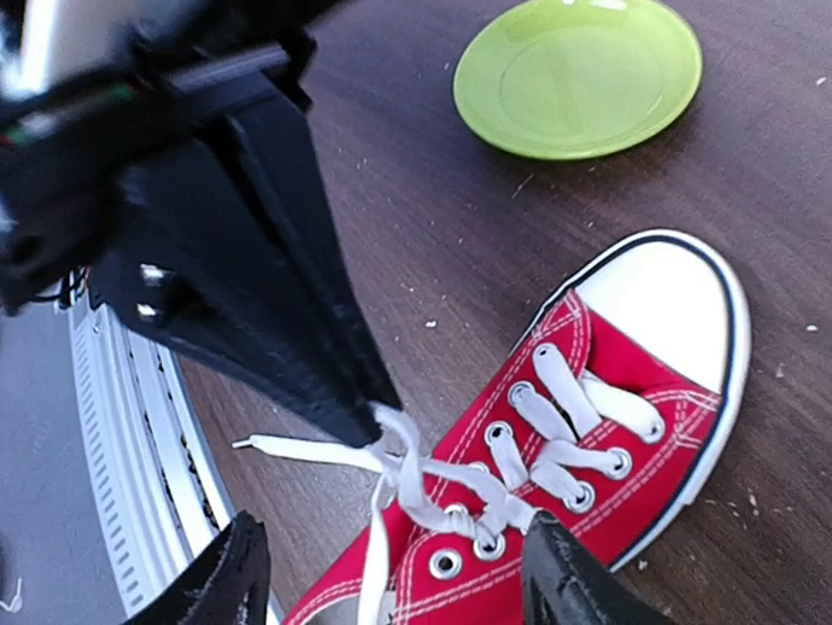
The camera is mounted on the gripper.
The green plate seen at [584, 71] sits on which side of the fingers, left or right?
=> right
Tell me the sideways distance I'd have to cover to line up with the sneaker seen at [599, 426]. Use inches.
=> 2.7 to the right
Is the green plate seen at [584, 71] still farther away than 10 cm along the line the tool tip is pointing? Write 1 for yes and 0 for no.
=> 1
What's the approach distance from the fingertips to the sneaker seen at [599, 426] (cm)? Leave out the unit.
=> 4.7
